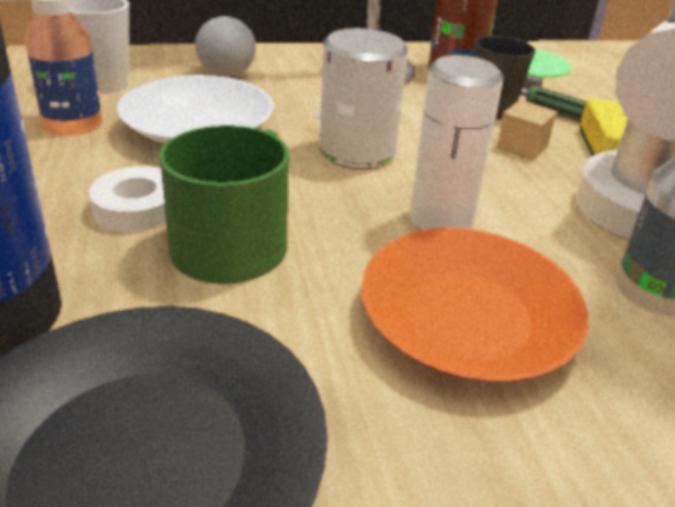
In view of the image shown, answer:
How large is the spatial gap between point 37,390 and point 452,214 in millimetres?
292

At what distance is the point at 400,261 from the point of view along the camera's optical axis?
1.489 feet

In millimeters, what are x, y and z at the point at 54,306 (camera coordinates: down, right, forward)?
(30, -170, 411)

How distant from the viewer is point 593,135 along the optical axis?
626 millimetres

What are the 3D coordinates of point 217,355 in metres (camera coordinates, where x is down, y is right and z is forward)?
(0.057, -0.067, 0.384)

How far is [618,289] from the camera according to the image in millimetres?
464

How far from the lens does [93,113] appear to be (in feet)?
1.992

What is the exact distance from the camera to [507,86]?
659 millimetres

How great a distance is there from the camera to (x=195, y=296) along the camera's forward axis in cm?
43.9

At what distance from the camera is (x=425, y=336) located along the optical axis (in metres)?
0.412

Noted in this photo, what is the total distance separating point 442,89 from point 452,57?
3.9 cm

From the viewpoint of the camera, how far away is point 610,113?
0.627 m

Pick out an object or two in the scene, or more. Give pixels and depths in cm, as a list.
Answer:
- bowl (192, 104): 65.9 cm
- jar (464, 0): 70.5 cm
- plate (106, 487): 32.5 cm
